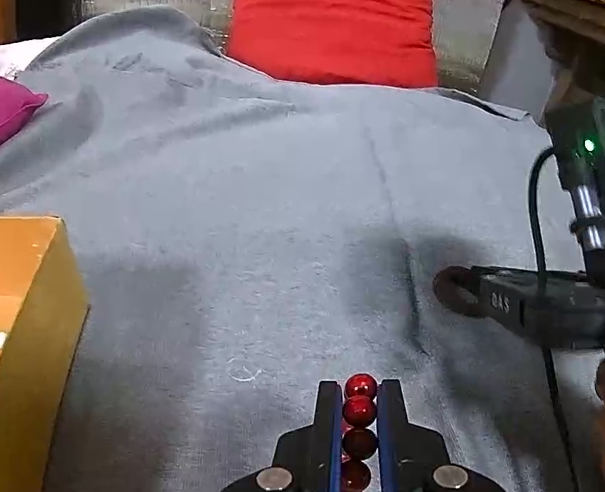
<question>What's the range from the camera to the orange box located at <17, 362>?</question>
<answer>It's roughly 151 millimetres from the lens.</answer>
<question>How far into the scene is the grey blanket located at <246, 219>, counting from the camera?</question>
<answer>Somewhere near 325 millimetres.</answer>
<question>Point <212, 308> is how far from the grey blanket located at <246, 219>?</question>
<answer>It's about 90 millimetres.</answer>
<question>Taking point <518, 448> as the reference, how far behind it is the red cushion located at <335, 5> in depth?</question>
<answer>It's 559 millimetres deeper.</answer>
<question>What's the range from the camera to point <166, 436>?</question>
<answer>Close to 189 millimetres.</answer>
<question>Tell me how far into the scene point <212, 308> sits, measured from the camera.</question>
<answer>Approximately 256 millimetres.</answer>
